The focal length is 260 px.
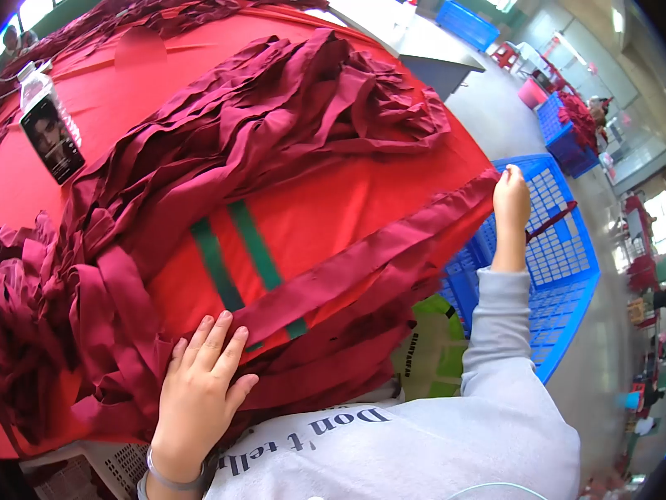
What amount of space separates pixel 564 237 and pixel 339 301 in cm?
158.2

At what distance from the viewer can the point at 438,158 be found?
1.311 feet

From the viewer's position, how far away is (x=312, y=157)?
1.115 ft

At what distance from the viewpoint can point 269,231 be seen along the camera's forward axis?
0.301 m

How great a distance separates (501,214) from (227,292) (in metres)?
0.378

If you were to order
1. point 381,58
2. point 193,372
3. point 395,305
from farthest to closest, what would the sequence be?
1. point 381,58
2. point 395,305
3. point 193,372

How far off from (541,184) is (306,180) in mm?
1517

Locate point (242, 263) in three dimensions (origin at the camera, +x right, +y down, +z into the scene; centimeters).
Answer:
(-10.2, 1.5, 27.8)

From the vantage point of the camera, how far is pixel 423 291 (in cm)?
46.4

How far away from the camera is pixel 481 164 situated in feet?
1.456

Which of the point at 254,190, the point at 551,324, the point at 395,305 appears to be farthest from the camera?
the point at 551,324

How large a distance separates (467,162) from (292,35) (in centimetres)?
50.0

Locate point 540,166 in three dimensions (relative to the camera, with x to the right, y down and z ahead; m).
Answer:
(1.198, -0.486, 1.054)

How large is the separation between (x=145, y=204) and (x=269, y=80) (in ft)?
0.873

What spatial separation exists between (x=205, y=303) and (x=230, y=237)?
83 millimetres

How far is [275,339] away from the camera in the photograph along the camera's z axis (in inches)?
10.24

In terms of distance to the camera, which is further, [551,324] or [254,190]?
[551,324]

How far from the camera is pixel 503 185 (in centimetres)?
32.3

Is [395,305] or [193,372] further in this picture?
[395,305]

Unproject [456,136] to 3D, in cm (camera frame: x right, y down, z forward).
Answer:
(25.1, -23.1, 44.0)

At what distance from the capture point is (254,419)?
9.82 inches

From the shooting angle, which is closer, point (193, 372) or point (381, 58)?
point (193, 372)

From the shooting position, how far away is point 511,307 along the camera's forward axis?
0.292m
